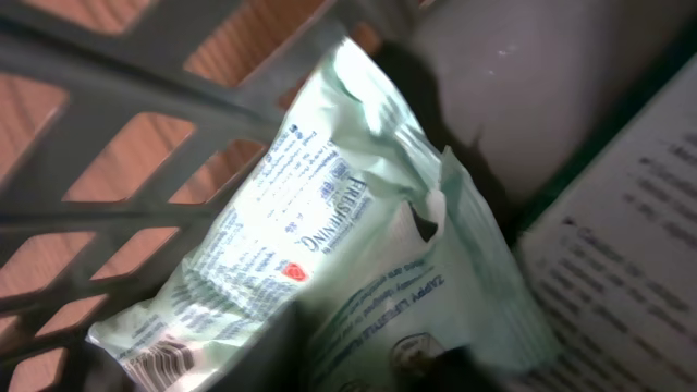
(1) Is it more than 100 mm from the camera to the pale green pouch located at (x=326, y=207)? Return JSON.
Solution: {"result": false}
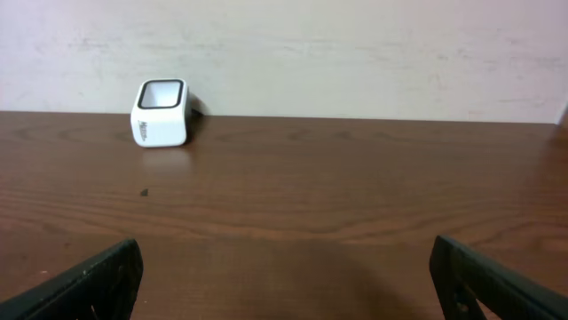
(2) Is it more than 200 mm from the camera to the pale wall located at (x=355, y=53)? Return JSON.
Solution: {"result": true}
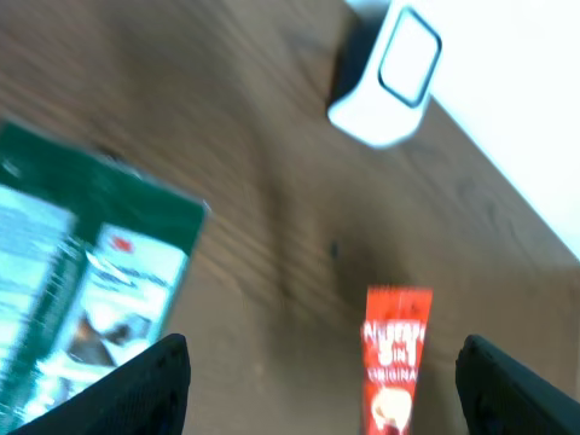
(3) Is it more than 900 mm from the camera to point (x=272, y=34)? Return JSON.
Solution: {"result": false}
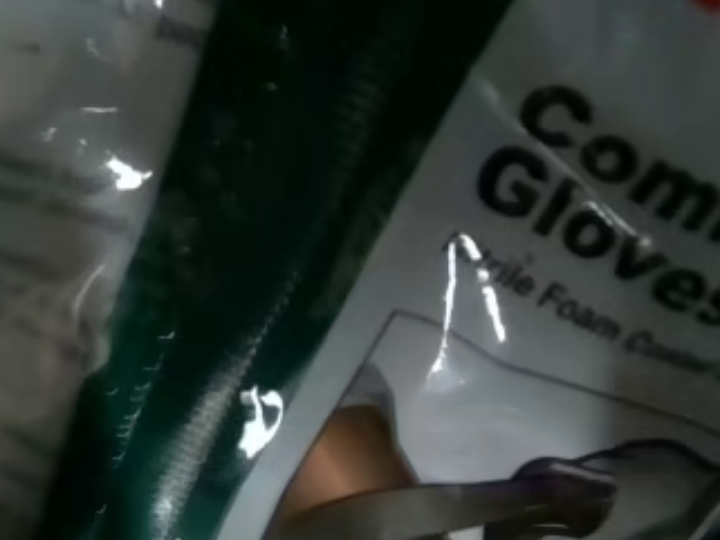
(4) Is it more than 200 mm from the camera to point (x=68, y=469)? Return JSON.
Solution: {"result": false}
